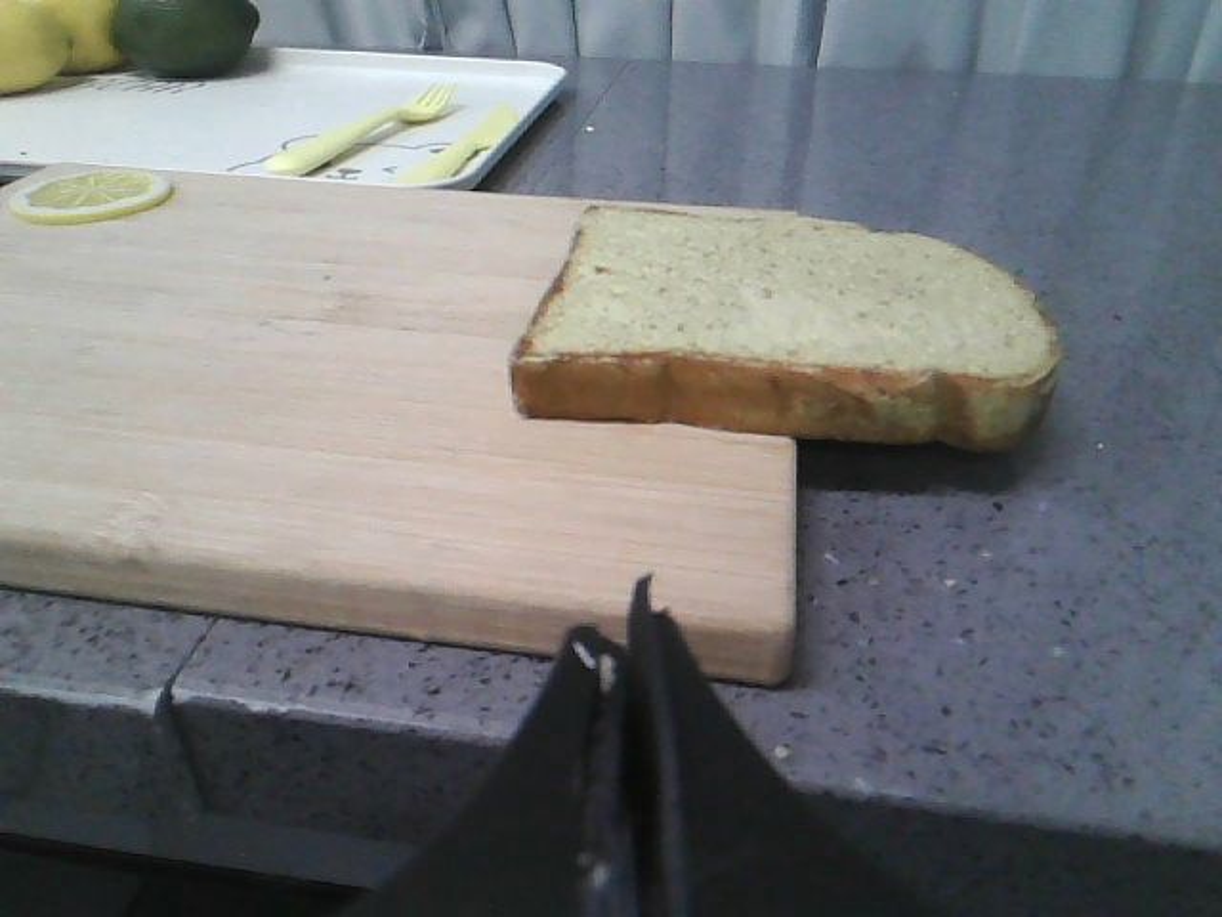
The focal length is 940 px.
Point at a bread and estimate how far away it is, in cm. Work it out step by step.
Pixel: (770, 323)
Edge pixels: (542, 305), (1058, 346)
Size in pixels = √((1058 - 542)² + (346 - 305)²) = 518 px
Real size ≈ 13.9 cm
Depth = focal length × real size / size in pixels = 940 × 13.9 / 518 = 25.2 cm
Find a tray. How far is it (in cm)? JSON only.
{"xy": [128, 115], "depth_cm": 54.2}
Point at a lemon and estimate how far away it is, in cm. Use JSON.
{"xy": [90, 195], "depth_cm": 37.7}
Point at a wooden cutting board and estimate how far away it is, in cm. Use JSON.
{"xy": [260, 421], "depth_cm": 24.3}
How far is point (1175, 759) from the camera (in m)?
0.177
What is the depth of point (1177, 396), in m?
0.292
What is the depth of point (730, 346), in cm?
24.2
